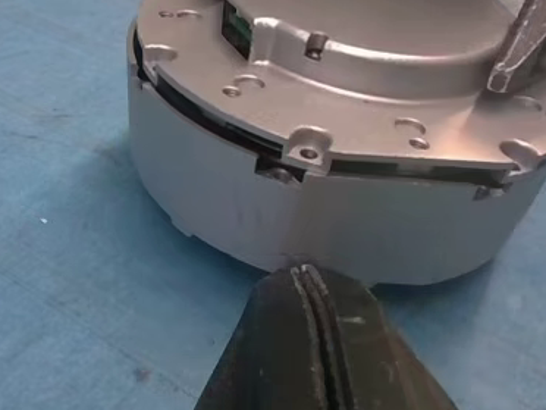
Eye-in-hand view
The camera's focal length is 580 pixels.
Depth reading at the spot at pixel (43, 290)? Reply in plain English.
Estimated at 4.4 inches.
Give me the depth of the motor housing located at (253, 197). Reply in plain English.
The motor housing located at (253, 197) sits about 3.9 inches away.
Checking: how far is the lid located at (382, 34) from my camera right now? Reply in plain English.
4.1 inches from the camera.
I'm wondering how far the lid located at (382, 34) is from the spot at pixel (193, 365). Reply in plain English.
The distance is about 2.7 inches.
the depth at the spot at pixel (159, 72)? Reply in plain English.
That's 4.0 inches.
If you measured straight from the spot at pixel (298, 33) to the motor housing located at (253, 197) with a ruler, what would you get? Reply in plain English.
My estimate is 1.1 inches.
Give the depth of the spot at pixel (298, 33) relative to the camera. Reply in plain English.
Looks like 4.0 inches.
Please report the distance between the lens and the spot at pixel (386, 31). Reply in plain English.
Roughly 4.2 inches.
